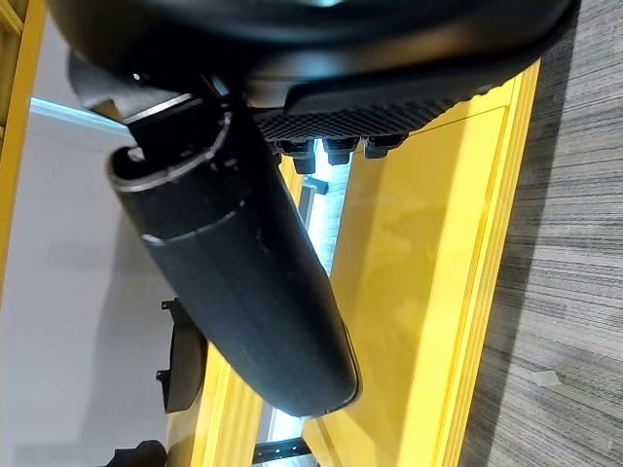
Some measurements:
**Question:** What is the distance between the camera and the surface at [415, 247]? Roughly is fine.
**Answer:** 57 centimetres.

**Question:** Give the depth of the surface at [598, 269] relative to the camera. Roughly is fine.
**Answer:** 46 centimetres.

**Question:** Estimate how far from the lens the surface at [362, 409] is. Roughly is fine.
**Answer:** 64 centimetres.

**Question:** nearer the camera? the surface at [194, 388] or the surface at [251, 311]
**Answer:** The surface at [251, 311].

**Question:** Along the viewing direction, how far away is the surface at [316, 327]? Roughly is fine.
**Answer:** 7 centimetres.

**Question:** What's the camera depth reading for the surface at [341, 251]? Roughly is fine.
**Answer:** 84 centimetres.

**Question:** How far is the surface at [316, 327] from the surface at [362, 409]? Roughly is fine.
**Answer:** 67 centimetres.

